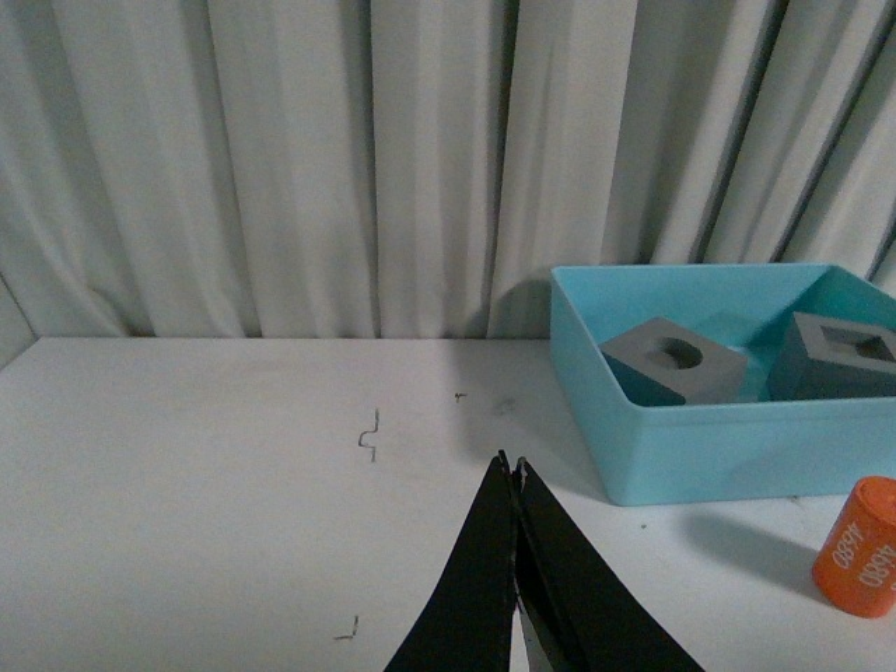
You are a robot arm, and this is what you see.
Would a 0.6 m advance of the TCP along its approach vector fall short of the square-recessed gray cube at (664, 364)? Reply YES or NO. NO
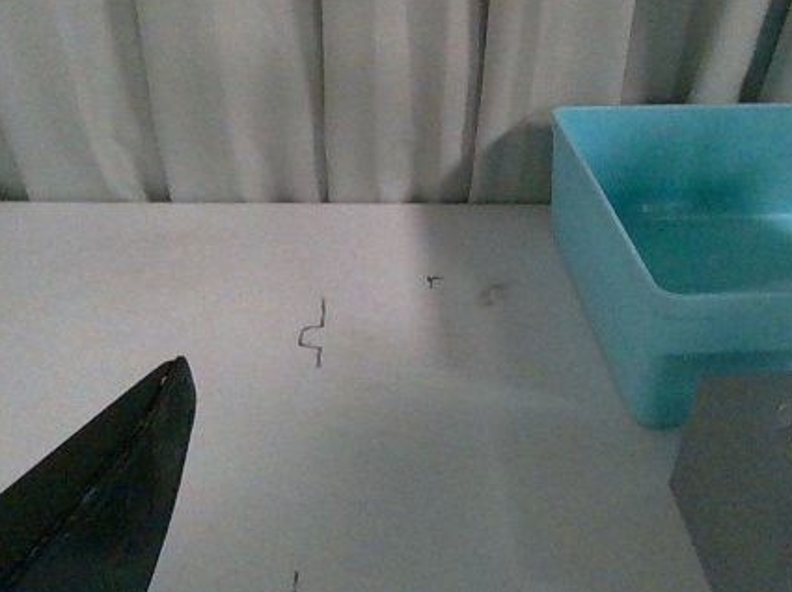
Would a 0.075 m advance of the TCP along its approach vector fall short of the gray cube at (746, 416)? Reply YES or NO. YES
